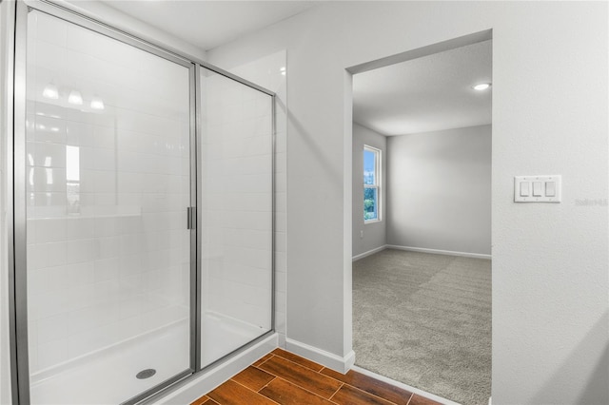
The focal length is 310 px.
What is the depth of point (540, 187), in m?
1.482
